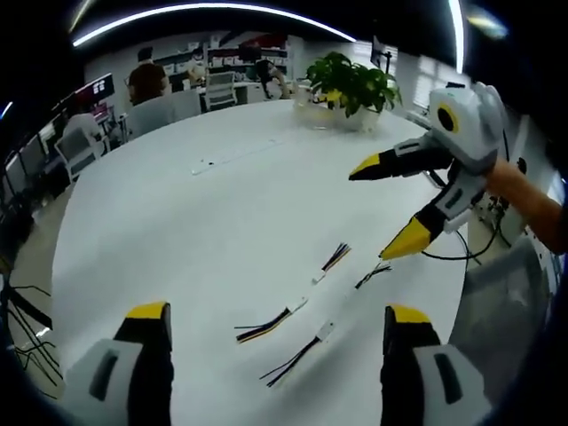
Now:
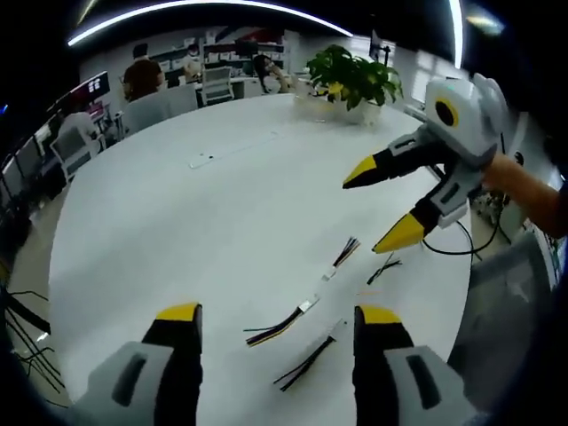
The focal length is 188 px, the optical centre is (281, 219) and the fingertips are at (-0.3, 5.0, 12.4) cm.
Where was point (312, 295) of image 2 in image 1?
[300, 297]
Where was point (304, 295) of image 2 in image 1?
[294, 298]
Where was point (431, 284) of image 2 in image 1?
[423, 289]
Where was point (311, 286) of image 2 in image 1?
[301, 289]
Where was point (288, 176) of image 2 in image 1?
[286, 182]
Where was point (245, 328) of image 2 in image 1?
[236, 326]
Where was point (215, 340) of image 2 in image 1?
[206, 336]
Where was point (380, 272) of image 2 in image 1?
[369, 277]
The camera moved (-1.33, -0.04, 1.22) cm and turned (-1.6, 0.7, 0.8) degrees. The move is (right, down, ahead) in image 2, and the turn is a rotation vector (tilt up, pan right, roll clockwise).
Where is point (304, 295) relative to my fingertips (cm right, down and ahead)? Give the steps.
In image 1: (294, 298)
Lens distortion: too large to triangulate
Estimated depth ≈ 19.9 cm
Right of the camera ≈ 2.6 cm
Down from the camera ≈ 8.6 cm
Offset = (right, down, depth) − fingertips = (2.6, 8.6, 19.9) − (-0.3, 5.0, 12.4) = (2.9, 3.6, 7.5) cm
Is that point where the fingertips would close? no
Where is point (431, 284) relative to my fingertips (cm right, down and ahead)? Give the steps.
In image 1: (423, 289)
Lens distortion: too large to triangulate
Estimated depth ≈ 20.1 cm
Right of the camera ≈ 22.5 cm
Down from the camera ≈ 9.7 cm
Offset = (right, down, depth) − fingertips = (22.5, 9.7, 20.1) − (-0.3, 5.0, 12.4) = (22.8, 4.7, 7.7) cm
Is that point where the fingertips would close? no
